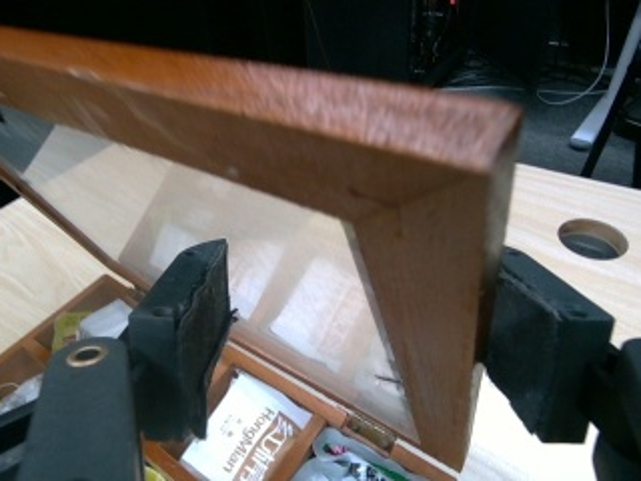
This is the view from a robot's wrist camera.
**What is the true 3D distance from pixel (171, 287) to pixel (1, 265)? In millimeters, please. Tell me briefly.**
~432 mm

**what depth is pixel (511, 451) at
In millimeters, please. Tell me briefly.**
Approximately 245 mm.

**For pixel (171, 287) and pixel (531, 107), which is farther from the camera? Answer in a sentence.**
Pixel (531, 107) is deeper.

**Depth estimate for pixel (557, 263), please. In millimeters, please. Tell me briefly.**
Maybe 344 mm.

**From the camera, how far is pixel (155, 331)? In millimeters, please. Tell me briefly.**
66 mm from the camera.

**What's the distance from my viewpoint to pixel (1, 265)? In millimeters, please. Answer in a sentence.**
Its depth is about 404 mm.

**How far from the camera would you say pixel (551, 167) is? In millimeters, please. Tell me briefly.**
1476 mm, roughly.

